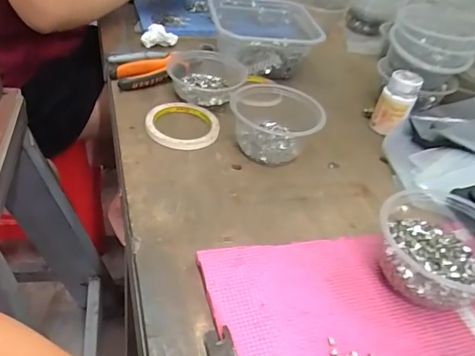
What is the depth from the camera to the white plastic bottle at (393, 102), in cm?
60.0
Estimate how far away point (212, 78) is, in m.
0.624
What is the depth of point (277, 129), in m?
0.536
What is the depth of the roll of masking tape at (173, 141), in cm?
58.2
